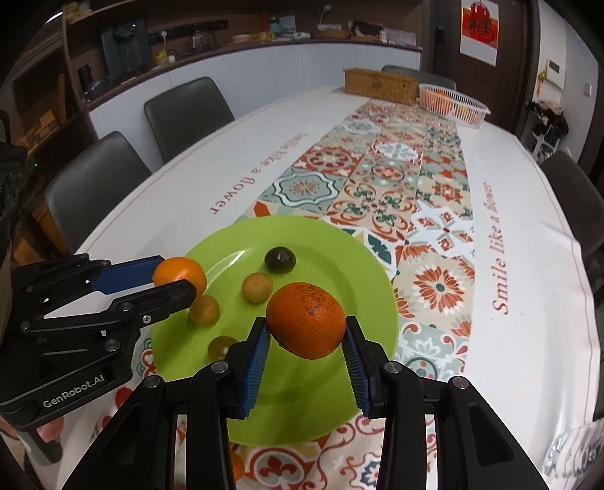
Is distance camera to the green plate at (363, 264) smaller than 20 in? Yes
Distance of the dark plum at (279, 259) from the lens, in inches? ~8.4 in
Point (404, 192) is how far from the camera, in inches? ~12.2 in
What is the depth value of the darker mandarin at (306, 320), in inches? ~3.9 in
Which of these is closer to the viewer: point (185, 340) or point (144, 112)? Point (185, 340)
